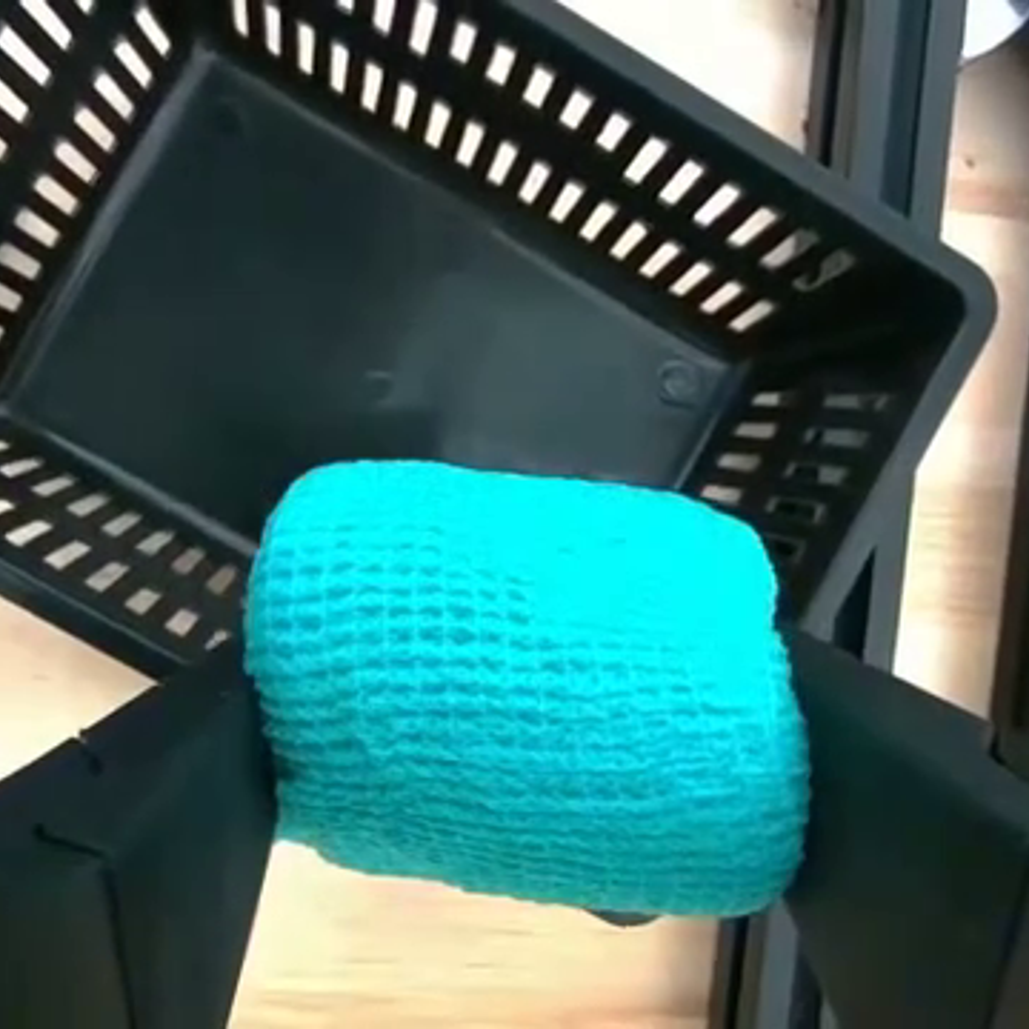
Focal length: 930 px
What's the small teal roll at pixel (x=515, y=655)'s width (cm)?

5.2

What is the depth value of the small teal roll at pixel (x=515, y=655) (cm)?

8.2

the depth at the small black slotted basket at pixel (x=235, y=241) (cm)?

18.1

